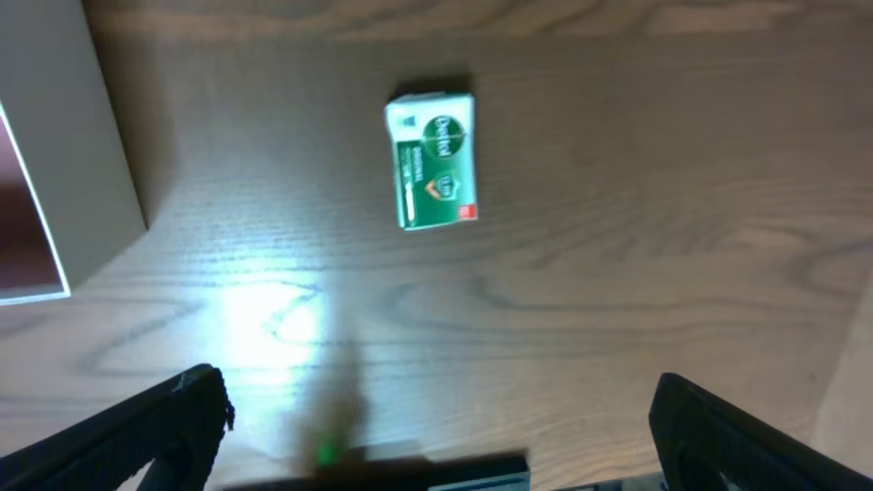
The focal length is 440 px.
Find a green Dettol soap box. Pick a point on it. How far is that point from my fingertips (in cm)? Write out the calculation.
Where the fingertips would meet: at (431, 405), depth ≈ 9.5 cm
Green Dettol soap box: at (428, 117), depth ≈ 28.4 cm
Ahead = object depth − fingertip depth = 28.4 − 9.5 = 18.9 cm
Right of the fingertips ≈ -0.2 cm
Down from the fingertips ≈ -11.5 cm
Total distance = √(ahead² + right² + down²) = √(18.9² + (-0.2)² + (-11.5)²) = 22.1 cm
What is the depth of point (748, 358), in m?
0.449
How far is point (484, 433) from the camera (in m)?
0.429
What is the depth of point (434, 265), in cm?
35.5
